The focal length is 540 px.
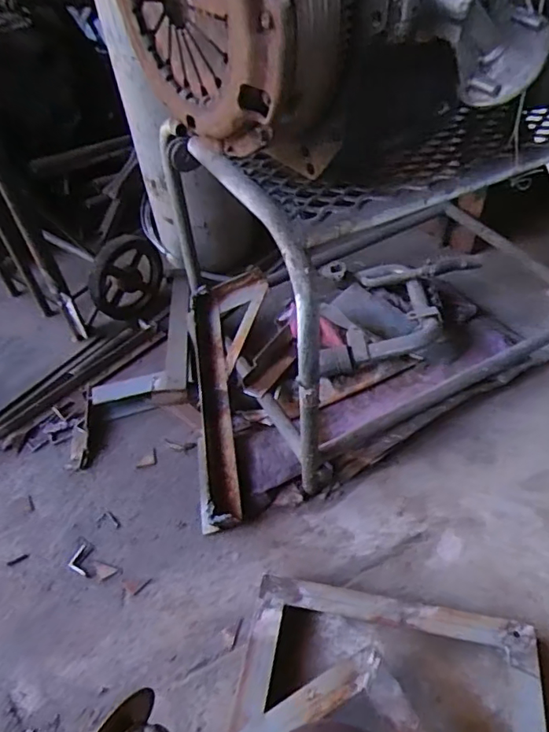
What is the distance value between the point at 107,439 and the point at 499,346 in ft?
2.57

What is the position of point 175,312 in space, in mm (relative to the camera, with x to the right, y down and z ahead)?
(-205, -111, 1118)

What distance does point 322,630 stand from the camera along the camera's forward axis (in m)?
0.75

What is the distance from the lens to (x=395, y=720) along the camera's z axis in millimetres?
604

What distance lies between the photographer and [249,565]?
2.761 feet

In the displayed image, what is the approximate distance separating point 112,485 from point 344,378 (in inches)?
18.22

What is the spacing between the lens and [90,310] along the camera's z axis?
1.19 m

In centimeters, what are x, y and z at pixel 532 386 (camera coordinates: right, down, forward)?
(48.7, 3.8, 102.6)

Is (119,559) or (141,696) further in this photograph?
(119,559)

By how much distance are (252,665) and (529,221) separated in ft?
3.67

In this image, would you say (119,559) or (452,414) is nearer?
(119,559)

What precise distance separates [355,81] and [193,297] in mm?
549

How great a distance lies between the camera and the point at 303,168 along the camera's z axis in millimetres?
603

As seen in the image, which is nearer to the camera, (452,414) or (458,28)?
(458,28)

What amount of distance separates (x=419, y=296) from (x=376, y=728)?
75.2cm

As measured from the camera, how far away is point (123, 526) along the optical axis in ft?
2.99

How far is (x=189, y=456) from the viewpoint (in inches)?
38.08

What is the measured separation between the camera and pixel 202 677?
0.74 meters

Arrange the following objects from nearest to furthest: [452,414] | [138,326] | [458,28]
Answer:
[458,28] < [452,414] < [138,326]

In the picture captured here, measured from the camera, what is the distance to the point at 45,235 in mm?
1053

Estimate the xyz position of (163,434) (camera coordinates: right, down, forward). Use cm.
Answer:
(-20.9, 12.9, 102.7)

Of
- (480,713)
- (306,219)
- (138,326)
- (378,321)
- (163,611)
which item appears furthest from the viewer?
(138,326)

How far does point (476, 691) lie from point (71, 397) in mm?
867
